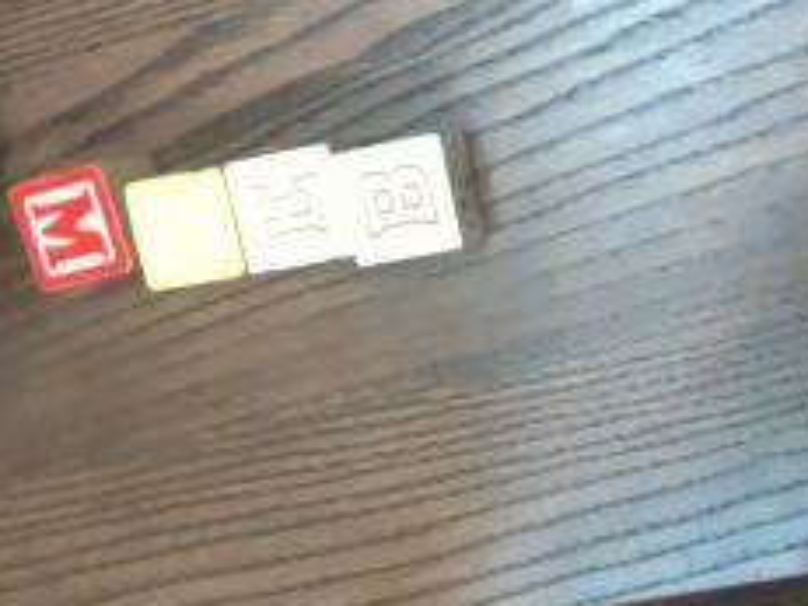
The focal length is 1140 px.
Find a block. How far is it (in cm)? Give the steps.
Position in the image: (180, 204)
Opposite edges: (174, 176), (195, 283)
Apparent span = √((195 - 174)² + (283 - 176)²) = 109 px
Physical span ≈ 2.9 cm
Distance from the camera = focal length · physical span / apparent span = 1140 · 2.9 / 109 = 30.3 cm
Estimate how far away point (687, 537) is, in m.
0.333
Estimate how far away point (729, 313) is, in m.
0.316
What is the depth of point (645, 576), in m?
0.338
